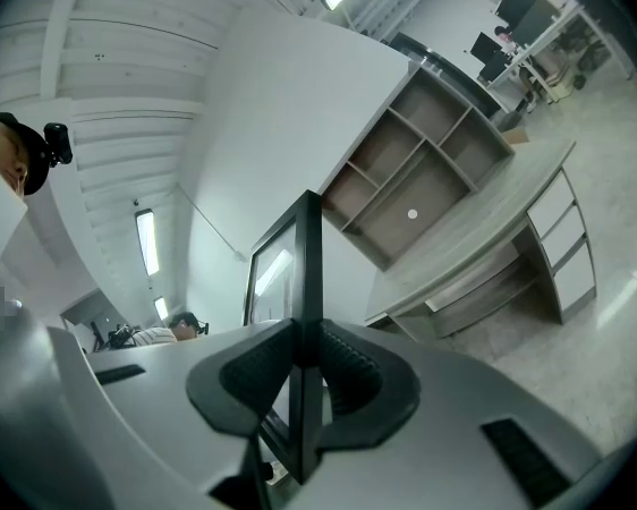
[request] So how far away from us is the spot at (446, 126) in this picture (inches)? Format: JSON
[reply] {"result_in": 22.7}
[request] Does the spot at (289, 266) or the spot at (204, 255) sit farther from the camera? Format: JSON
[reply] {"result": "spot at (204, 255)"}
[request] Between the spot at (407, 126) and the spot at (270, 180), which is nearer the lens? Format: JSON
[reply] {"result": "spot at (407, 126)"}
